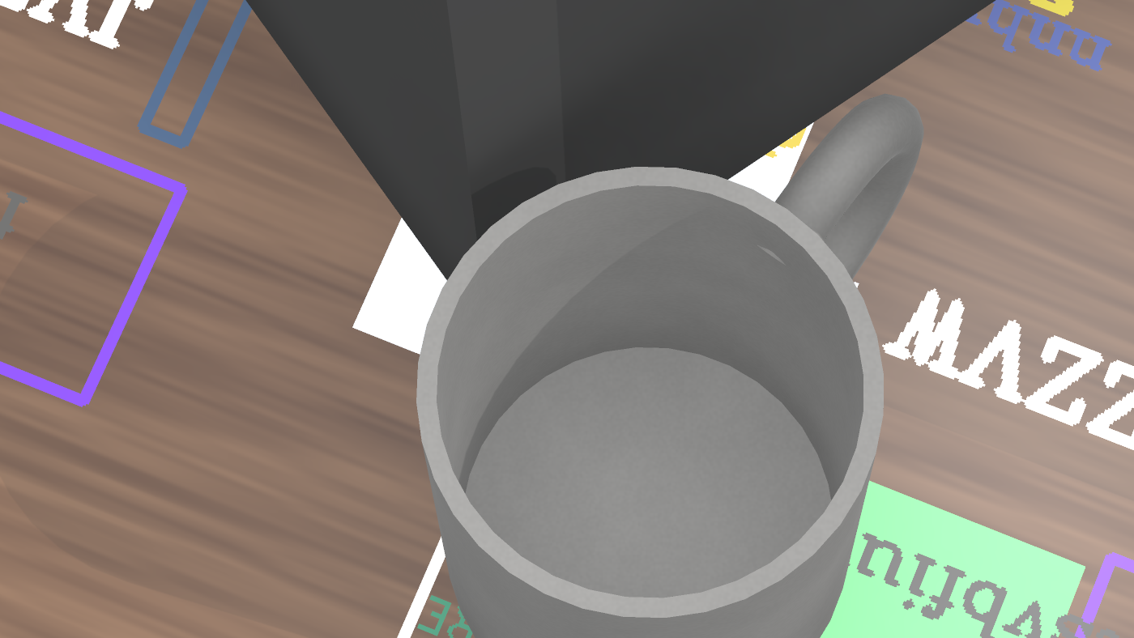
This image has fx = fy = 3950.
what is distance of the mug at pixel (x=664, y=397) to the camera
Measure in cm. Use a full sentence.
Relative to the camera, the mug at pixel (x=664, y=397) sits at a depth of 67.9 centimeters.
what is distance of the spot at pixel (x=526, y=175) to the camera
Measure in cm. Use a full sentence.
Relative to the camera, the spot at pixel (x=526, y=175) sits at a depth of 61.8 centimeters.
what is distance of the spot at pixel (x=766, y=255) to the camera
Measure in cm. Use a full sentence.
Relative to the camera, the spot at pixel (x=766, y=255) sits at a depth of 61.0 centimeters.
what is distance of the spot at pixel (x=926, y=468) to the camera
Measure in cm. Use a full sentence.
Relative to the camera, the spot at pixel (x=926, y=468) sits at a depth of 67.9 centimeters.
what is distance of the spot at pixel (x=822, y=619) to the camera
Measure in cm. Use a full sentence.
Relative to the camera, the spot at pixel (x=822, y=619) sits at a depth of 65.3 centimeters.
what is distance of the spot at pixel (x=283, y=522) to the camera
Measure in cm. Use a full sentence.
Relative to the camera, the spot at pixel (x=283, y=522) sits at a depth of 67.8 centimeters.
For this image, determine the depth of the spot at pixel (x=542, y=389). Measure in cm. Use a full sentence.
From the lens, the spot at pixel (x=542, y=389) is about 68.0 centimeters away.
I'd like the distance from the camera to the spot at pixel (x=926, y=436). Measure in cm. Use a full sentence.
Measured from the camera, the spot at pixel (x=926, y=436) is 68.1 centimeters away.
